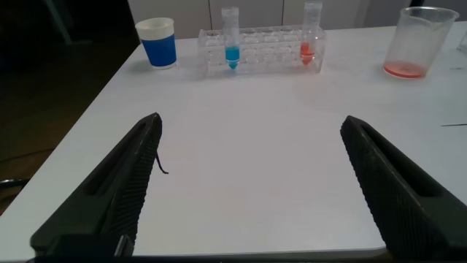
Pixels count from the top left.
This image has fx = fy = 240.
Suppose the cup is dragged straight away from the blue-pigment test tube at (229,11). Which way does it move in the camera's view, left or right?
(A) left (B) right

A

From the camera's view, which side of the blue-pigment test tube should you push, left or right, to slide it toward the cup?
(A) right (B) left

A

